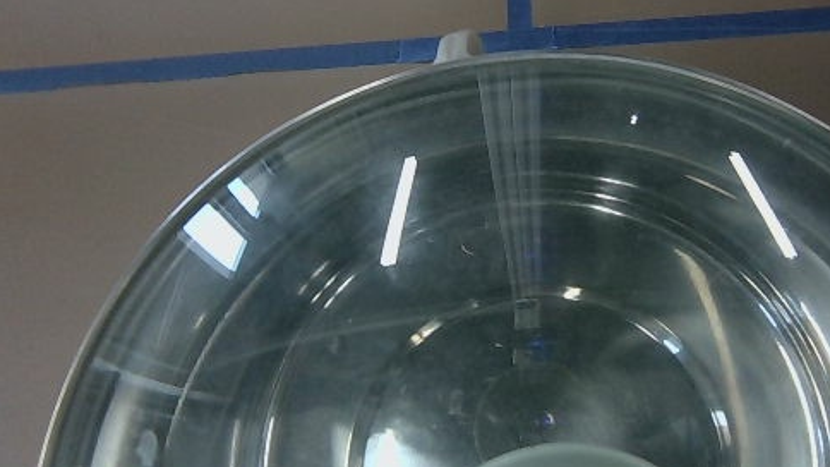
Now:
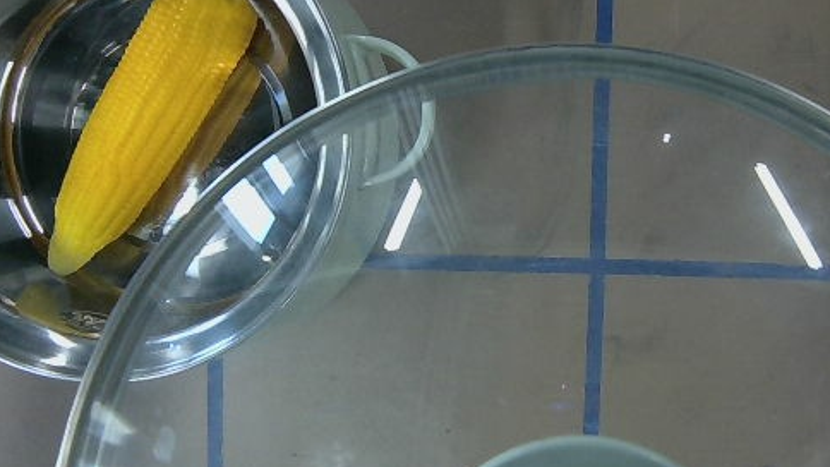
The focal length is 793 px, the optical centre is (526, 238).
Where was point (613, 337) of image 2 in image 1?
out of view
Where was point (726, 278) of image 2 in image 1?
out of view
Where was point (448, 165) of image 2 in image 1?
out of view
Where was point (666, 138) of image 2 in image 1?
out of view
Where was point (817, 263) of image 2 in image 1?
out of view
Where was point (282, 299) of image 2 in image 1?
out of view
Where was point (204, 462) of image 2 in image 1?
out of view
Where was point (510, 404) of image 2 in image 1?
out of view
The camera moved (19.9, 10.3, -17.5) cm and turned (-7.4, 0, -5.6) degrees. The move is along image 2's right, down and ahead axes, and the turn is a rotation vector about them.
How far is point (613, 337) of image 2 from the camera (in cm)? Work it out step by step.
In image 1: out of view, so can't triangulate
Depth ≈ 50.5 cm
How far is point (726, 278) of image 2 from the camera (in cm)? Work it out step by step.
In image 1: out of view, so can't triangulate
Depth ≈ 50.0 cm
